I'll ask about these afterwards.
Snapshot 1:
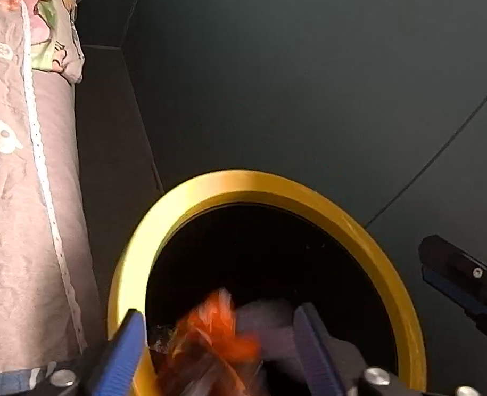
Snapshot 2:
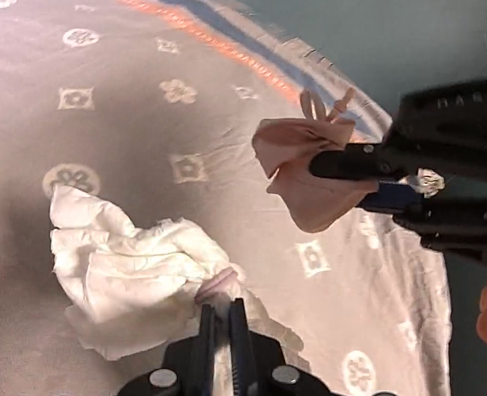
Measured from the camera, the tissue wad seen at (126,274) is 11.8 cm away.
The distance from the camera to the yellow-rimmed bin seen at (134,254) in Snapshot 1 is 17.9 cm.
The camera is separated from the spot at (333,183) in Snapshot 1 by 47.0 cm.
